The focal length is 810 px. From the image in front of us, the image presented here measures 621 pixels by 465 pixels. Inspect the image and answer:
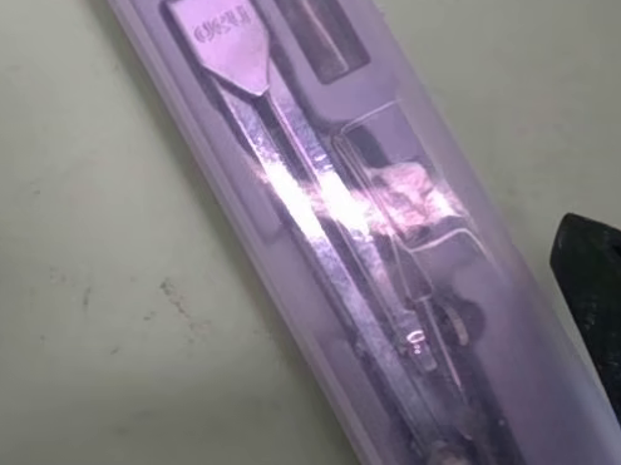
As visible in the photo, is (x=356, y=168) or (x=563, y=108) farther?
(x=563, y=108)

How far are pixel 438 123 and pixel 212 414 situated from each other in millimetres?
59

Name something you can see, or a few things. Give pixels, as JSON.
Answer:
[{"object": "clear plastic compass case", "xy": [343, 216]}]

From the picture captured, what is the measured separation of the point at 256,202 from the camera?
0.413 feet

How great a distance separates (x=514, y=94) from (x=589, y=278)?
4.4cm

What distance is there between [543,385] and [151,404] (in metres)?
0.061

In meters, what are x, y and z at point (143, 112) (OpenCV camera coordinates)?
(-0.029, -0.021, 0.137)

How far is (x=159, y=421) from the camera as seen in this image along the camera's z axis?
0.423ft

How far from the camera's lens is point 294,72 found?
0.128 metres

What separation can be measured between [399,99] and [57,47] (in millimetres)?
59

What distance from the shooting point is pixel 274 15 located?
0.424ft

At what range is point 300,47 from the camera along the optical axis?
0.129 metres

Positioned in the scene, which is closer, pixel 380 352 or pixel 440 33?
pixel 380 352

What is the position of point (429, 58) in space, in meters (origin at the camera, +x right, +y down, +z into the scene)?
(0.020, -0.030, 0.147)

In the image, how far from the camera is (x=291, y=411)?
13.3cm

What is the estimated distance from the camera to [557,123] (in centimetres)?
14.9

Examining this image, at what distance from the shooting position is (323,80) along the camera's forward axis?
129 mm
